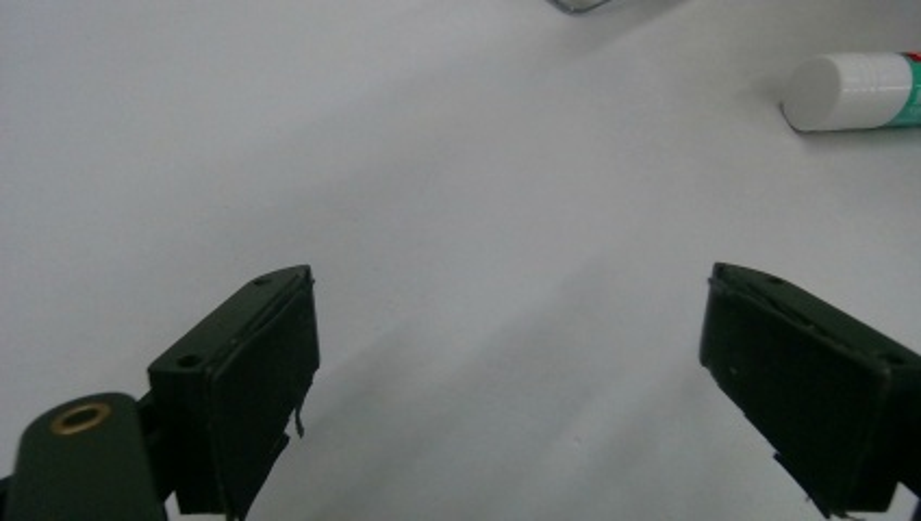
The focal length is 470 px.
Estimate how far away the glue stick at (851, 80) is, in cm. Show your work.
True size ≈ 2.5 cm
Endpoints: (850, 54), (853, 128)
Apparent size = √((853 − 850)² + (128 − 54)²) = 74 px
Distance from the camera = focal length × true size ÷ apparent size = 470 × 2.5 ÷ 74 = 15.9 cm
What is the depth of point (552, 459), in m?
0.112
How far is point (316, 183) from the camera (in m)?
0.151
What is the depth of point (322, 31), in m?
0.190
